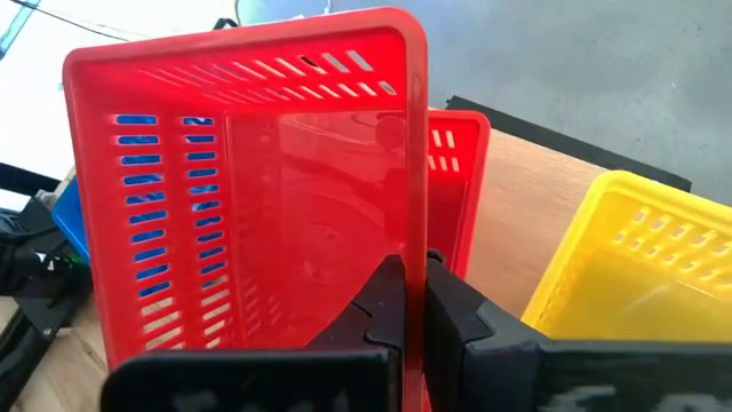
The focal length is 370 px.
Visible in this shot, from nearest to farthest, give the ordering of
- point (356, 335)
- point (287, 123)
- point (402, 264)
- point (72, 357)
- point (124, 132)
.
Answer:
point (356, 335), point (402, 264), point (124, 132), point (287, 123), point (72, 357)

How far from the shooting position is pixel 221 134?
0.575 ft

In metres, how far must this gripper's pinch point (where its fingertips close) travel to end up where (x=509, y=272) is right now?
0.115

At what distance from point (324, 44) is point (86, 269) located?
586 millimetres

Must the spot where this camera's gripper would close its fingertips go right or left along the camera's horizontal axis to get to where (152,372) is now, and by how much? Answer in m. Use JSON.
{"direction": "left", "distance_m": 0.031}

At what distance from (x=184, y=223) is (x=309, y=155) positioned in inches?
2.46

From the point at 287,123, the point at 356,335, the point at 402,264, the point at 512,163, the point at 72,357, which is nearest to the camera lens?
the point at 356,335

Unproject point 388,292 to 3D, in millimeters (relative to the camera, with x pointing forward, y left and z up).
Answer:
(79, -4, -18)

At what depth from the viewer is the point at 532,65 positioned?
138.2cm

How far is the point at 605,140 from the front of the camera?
1224 mm

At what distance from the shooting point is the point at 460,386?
2.47 inches

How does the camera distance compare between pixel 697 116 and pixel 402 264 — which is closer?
pixel 402 264

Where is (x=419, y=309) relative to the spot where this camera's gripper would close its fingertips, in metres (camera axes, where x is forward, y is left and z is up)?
(-0.023, -0.001, -0.005)

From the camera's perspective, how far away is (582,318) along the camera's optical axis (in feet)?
0.571

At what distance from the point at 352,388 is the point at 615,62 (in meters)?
1.613

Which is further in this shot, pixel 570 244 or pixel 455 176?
pixel 455 176

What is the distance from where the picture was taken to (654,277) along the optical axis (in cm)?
16.8

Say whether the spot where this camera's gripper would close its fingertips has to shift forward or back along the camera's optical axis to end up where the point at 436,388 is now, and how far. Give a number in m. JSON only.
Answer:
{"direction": "back", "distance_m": 0.031}

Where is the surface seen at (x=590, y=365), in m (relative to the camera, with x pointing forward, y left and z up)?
(0.034, -0.021, -0.015)

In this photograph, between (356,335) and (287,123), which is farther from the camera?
(287,123)

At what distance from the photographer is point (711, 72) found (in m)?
1.179

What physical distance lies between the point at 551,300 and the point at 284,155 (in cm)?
13.4

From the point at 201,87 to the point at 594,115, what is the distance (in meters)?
1.419

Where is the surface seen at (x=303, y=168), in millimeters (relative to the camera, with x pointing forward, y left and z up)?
(170, 30, 18)

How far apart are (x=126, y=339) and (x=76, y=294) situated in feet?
1.587

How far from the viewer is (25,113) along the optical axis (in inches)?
40.02

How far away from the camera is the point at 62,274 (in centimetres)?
49.6
